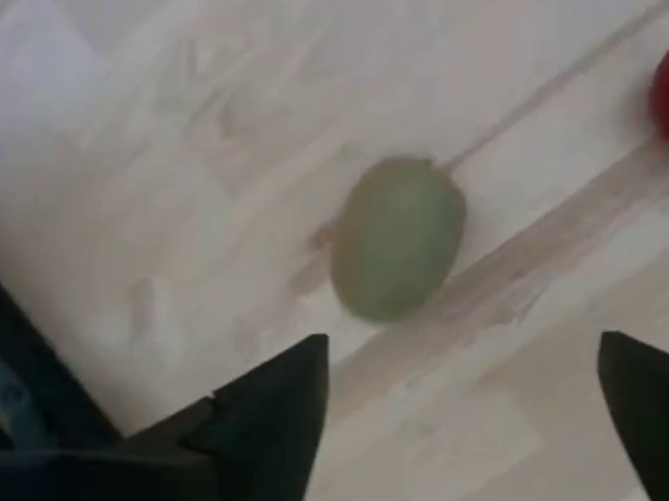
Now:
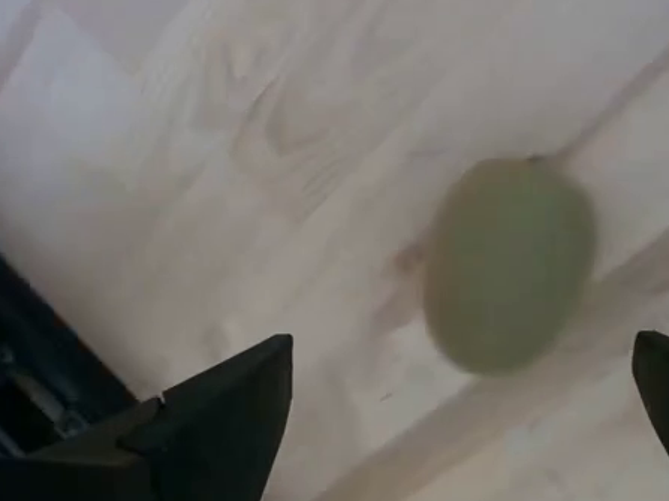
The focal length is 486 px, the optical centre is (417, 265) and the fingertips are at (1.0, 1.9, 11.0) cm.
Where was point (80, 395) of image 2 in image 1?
out of view
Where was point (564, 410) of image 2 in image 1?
[440, 370]
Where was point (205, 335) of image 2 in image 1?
[132, 291]
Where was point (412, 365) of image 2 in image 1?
[318, 326]
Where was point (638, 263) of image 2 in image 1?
[499, 255]
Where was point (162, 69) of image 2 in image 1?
[131, 57]
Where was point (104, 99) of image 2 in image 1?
[70, 74]
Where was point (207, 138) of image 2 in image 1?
[162, 118]
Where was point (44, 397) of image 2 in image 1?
out of view
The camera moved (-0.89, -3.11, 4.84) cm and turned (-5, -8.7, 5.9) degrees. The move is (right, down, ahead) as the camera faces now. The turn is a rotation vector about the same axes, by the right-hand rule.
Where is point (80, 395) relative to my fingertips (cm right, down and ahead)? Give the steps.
Same point in image 1: out of view, so can't triangulate
Estimated depth ≈ 24.8 cm
Right of the camera ≈ -17.4 cm
Down from the camera ≈ 6.8 cm
From the fingertips = (right, down, depth) − fingertips = (-17.4, 6.8, 24.8) − (1.0, 1.9, 11.0) = (-18.4, 4.9, 13.8) cm
If I closed now, would that point be between the fingertips? no
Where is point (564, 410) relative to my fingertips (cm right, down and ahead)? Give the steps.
Same point in image 1: (440, 370)
Lens distortion: small
Corrected for the turn = (440, 370) rotated by (5, 8.7, -5.9) degrees = (523, 321)
Parallax in y = 321 − 410 = -89 px
Pixels from centre = 321 − 265 = 56 px
Depth = (focal length × move down − pixels from centre × move ahead) ÷ parallax = (486 × (-3.11) − 56 × 4.84) ÷ (-89) = (-1511.46 − 271.04) ÷ (-89) = -1782.5 ÷ (-89) = 20.0 cm
Right of the camera = (x − centre x) × depth ÷ focal length = (564 − 417) × 20.0 ÷ 486 = 6.0 cm
Down from the camera = (y − centre y) × depth ÷ focal length = (410 − 265) × 20.0 ÷ 486 = 6.0 cm
From the fingertips = (right, down, depth) − fingertips = (6.0, 6.0, 20.0) − (1.0, 1.9, 11.0) = (5.0, 4.1, 9.0) cm
If I closed now, would that point be between the fingertips? no
